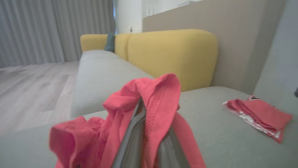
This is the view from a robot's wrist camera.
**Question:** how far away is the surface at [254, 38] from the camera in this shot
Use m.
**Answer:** 0.59

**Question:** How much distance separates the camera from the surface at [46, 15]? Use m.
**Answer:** 2.57

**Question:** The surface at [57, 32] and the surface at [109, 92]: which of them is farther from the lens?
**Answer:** surface at [57, 32]

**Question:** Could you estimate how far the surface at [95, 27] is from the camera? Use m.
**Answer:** 3.12

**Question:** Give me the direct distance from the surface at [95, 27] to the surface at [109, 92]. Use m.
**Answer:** 3.31

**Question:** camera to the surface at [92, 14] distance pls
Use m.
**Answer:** 3.00

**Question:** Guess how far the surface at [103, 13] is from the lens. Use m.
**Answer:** 3.10

